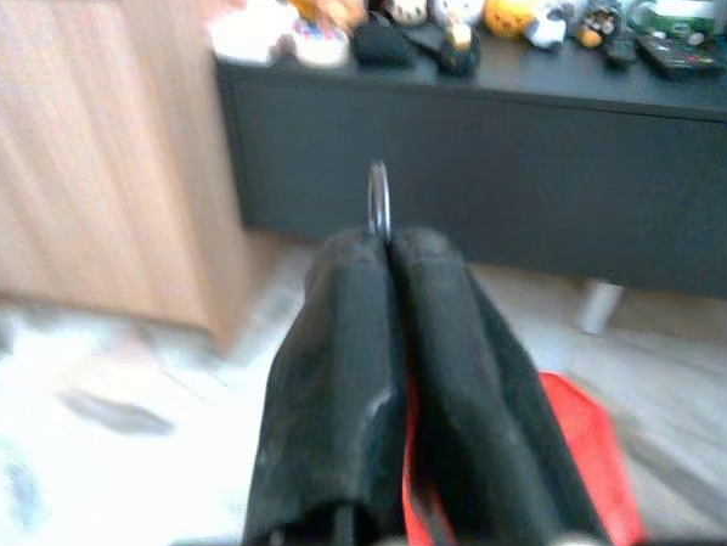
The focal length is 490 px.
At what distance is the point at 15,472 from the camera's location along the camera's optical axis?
0.85 meters

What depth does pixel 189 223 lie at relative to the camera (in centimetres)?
81.5

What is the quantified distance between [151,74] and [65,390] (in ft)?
2.15

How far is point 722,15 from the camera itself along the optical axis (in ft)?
3.04

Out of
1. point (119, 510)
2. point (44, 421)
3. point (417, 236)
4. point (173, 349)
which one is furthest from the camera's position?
point (173, 349)

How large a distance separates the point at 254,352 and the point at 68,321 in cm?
43.8

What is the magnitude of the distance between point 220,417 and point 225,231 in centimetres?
35.2

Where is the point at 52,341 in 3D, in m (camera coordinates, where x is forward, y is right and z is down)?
(1.057, -0.671, 0.147)

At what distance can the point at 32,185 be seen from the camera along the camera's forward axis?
829 millimetres

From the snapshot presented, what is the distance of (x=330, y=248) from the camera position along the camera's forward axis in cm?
8.4

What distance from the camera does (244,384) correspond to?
0.98m

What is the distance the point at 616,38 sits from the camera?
2.892ft

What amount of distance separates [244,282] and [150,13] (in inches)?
21.86

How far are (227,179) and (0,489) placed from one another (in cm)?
65.1

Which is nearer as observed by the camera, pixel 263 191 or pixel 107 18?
pixel 107 18

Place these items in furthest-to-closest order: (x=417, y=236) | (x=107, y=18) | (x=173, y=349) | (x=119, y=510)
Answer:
(x=173, y=349)
(x=119, y=510)
(x=107, y=18)
(x=417, y=236)

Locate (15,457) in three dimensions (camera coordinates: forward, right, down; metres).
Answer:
(0.866, -0.613, 0.325)

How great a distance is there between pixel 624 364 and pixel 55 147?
1145 mm

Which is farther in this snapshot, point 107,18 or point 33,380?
point 33,380

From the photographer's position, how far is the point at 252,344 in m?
1.06

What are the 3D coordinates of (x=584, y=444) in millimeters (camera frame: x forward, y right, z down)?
(417, 187, 145)

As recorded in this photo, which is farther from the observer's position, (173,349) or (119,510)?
(173,349)

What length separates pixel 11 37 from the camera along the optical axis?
653mm
